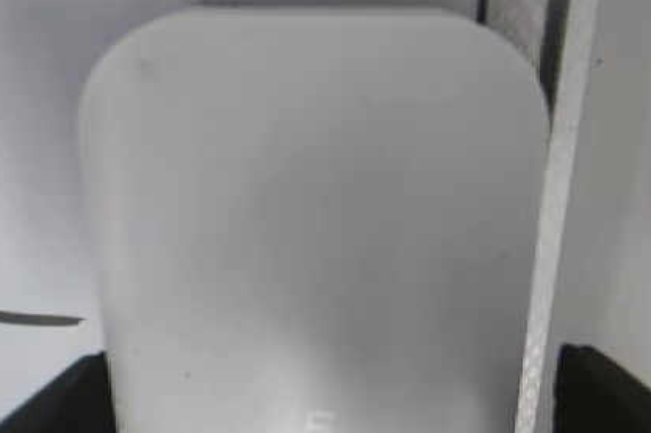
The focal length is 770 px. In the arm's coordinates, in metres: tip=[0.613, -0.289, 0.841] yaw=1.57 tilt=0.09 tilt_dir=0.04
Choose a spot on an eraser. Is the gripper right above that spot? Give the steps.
Eraser: at (310, 288)
Spot straight below the gripper: (337, 403)
Error right in the picture ≈ -0.004 m
Error up in the picture ≈ 0.024 m
Picture right, in the arm's axes = (cos(yaw), sin(yaw)) = (cos(1.57), sin(1.57)) = (0.001, 1.000)
Picture up, in the arm's axes = (-sin(yaw), cos(yaw)) = (-1.000, 0.001)
Move = error right × picture right + error up × picture up = -0.004 × (0.001, 1.000) + 0.024 × (-1.000, 0.001) = (-0.024, -0.004) m
New position = tip + move = (0.613, -0.289) + (-0.024, -0.004) = (0.589, -0.293) m
Length of the move = √((-0.024)² + (-0.004)²) = 0.024 m
Lined up (within 0.02 m)? 0.024 ≥ 0.02, so no
